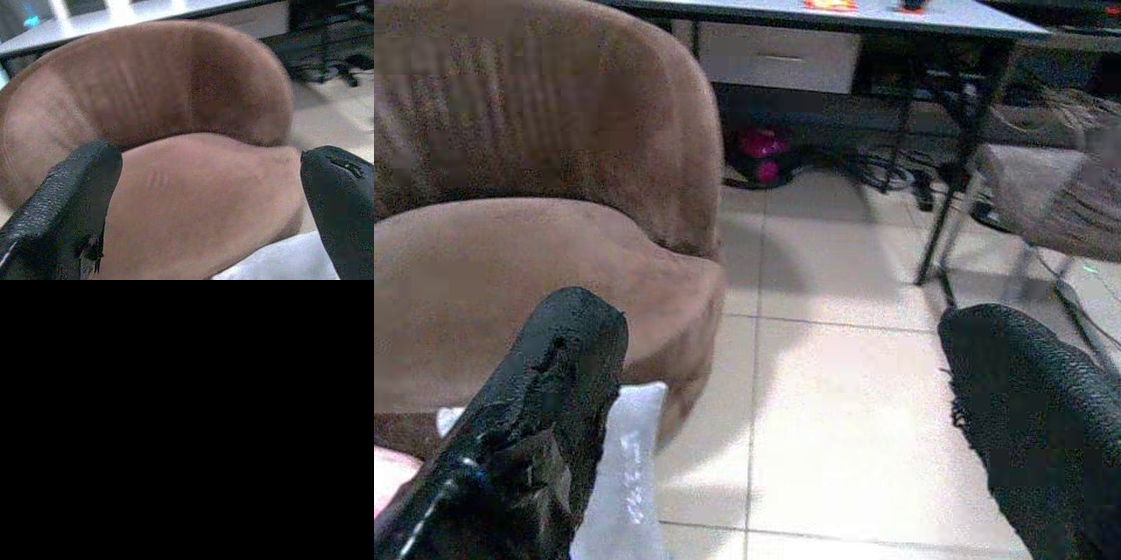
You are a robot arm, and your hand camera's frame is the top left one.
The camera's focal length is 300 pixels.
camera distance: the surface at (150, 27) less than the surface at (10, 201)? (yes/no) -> no
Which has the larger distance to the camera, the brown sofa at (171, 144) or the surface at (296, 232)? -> the brown sofa at (171, 144)
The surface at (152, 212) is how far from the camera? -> roughly 67.5 centimeters
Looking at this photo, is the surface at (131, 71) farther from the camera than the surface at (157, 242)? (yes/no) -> yes
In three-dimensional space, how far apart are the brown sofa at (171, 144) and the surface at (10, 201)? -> roughly 45.4 centimeters
